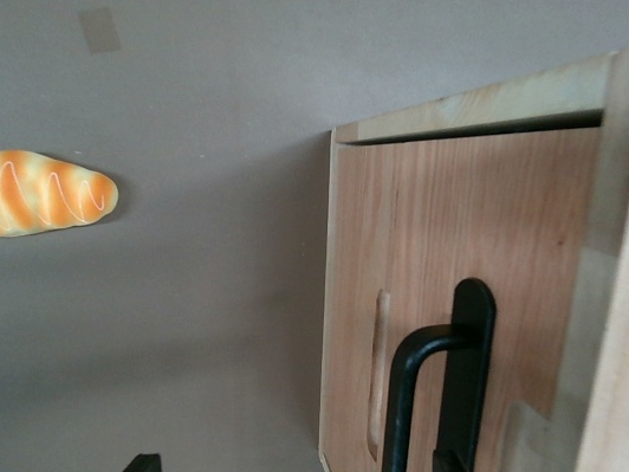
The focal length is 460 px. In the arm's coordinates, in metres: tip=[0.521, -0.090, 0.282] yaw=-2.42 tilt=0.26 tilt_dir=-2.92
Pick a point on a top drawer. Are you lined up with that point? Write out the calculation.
Top drawer: pixel (455, 319)
Going straight down, the gripper lands at: (243, 263)
Gap right in the image ≈ 0.077 m
Gap up in the image ≈ 0.027 m, after correcting for the viewing angle (in raw pixels, the point is below the landing spot)
Image right, in the arm's axes = (cos(yaw), sin(yaw)) = (cos(-2.42), sin(-2.42)) = (-0.751, -0.661)
Image up, in the arm's axes = (-sin(yaw), cos(yaw)) = (0.661, -0.751)
Move = gap right × image right + gap up × image up = 0.077 × (-0.751, -0.661) + 0.027 × (0.661, -0.751) = (-0.040, -0.071) m
Target = tip + move = (0.521, -0.090) + (-0.040, -0.071) = (0.481, -0.161) m
Length of the move = √((-0.040)² + (-0.071)²) = 0.081 m
Lined up (within 0.02 m)? 0.081 ≥ 0.02, so no
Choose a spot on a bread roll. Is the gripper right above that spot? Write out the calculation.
Bread roll: pixel (25, 195)
Going straight down, the gripper lands at: (243, 263)
Gap right in the image ≈ -0.157 m
Gap up in the image ≈ 0.070 m
Image right, in the arm's axes = (cos(yaw), sin(yaw)) = (cos(-2.42), sin(-2.42)) = (-0.751, -0.661)
Image up, in the arm's axes = (-sin(yaw), cos(yaw)) = (0.661, -0.751)
Move = gap right × image right + gap up × image up = -0.157 × (-0.751, -0.661) + 0.070 × (0.661, -0.751) = (0.164, 0.051) m
Target = tip + move = (0.521, -0.090) + (0.164, 0.051) = (0.685, -0.039) m
Length of the move = √(0.164² + 0.051²) = 0.172 m
Lined up (within 0.02 m)? 0.172 ≥ 0.02, so no
